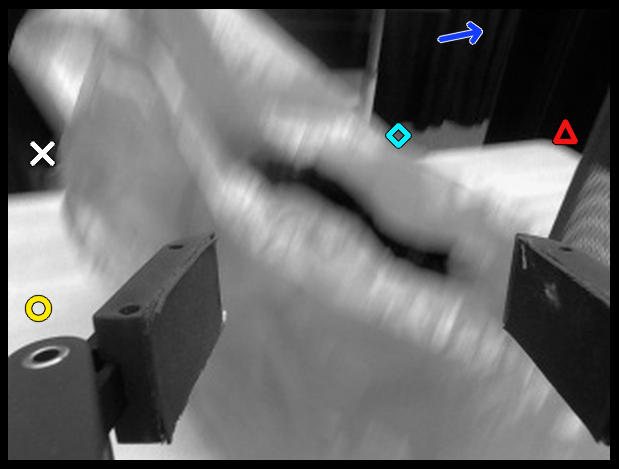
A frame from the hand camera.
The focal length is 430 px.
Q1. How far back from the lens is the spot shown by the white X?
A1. Looks like 1.63 m.

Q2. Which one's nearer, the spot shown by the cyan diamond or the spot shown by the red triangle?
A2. The spot shown by the red triangle is nearer.

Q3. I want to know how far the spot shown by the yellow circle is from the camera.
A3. Around 0.32 m.

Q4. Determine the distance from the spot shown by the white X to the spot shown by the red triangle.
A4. 1.89 m

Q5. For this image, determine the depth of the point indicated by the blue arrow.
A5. Around 2.25 m.

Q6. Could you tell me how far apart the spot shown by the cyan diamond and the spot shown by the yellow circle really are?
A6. Straight line: 2.26 m.

